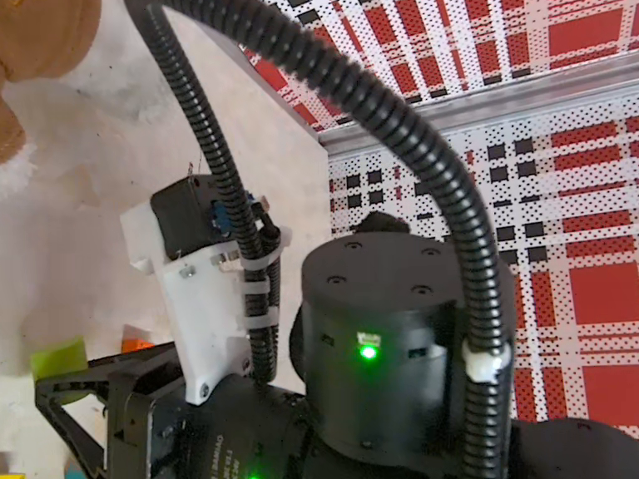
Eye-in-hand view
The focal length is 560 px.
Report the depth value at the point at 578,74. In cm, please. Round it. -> Approximately 79cm
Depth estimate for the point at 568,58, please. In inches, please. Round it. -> Approximately 30in
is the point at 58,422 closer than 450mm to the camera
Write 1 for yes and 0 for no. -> 1
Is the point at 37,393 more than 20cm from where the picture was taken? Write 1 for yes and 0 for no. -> 1
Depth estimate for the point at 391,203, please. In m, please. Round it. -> Approximately 0.87m
